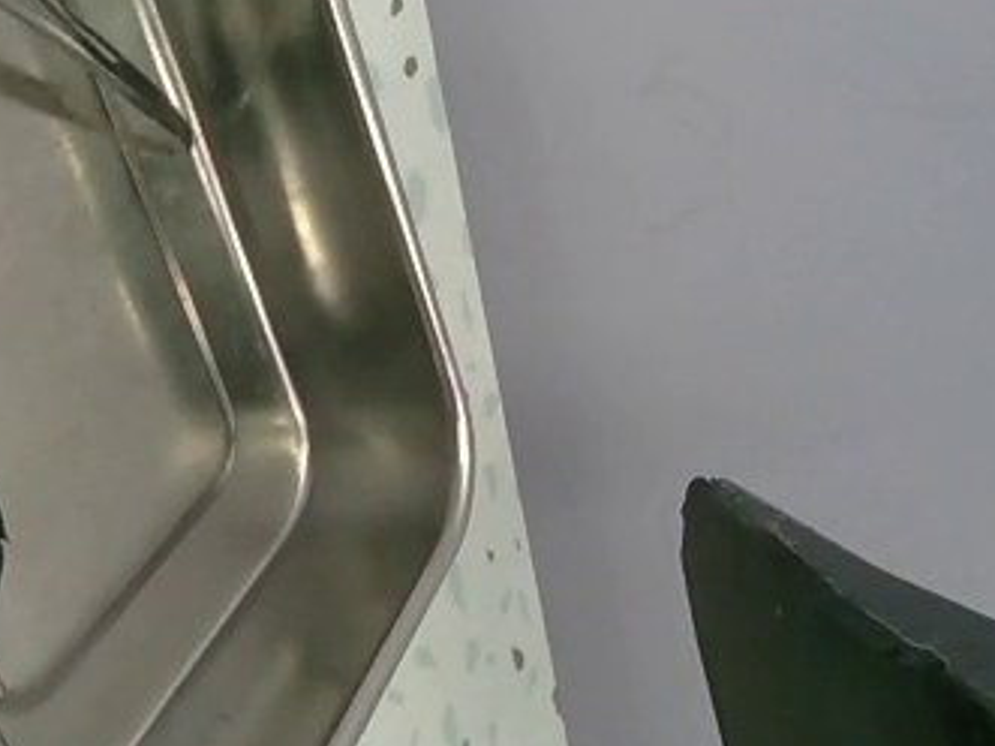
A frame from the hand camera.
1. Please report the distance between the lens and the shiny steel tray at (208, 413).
Roughly 27.0 cm
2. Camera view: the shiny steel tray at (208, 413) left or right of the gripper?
Left
